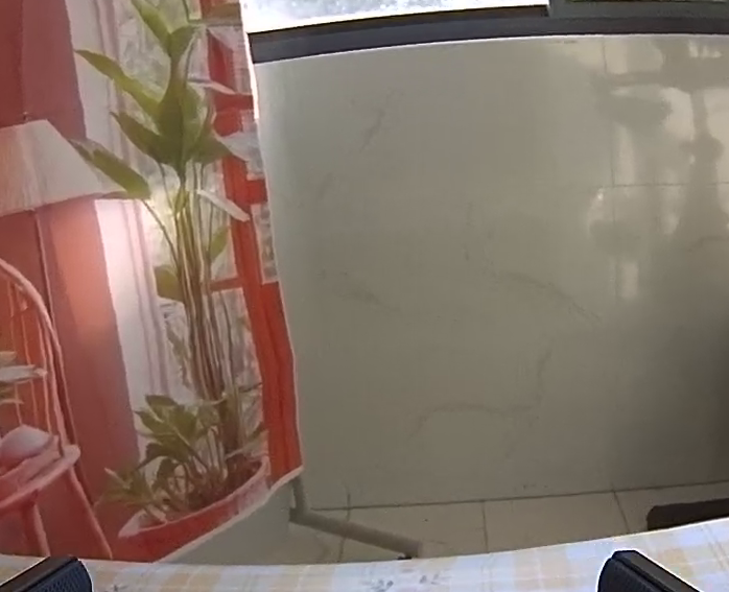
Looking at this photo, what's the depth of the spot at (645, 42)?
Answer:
I'd estimate 1.42m.
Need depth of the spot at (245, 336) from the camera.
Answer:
Approximately 1.37m.
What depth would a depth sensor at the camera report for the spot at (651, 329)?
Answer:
It's about 1.54m away.
